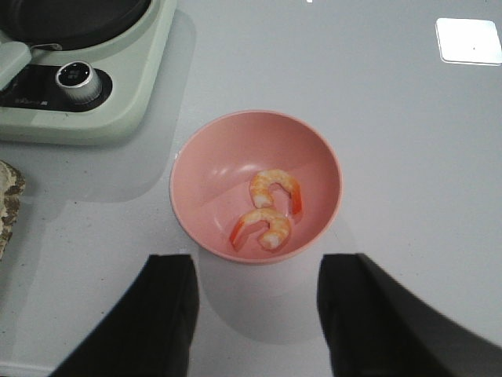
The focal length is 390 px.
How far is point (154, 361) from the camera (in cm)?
7.2
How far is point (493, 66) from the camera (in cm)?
43.1
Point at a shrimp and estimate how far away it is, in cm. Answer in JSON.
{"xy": [272, 239], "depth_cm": 32.2}
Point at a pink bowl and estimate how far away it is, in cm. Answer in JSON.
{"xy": [243, 143], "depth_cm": 34.8}
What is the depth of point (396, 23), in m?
0.47
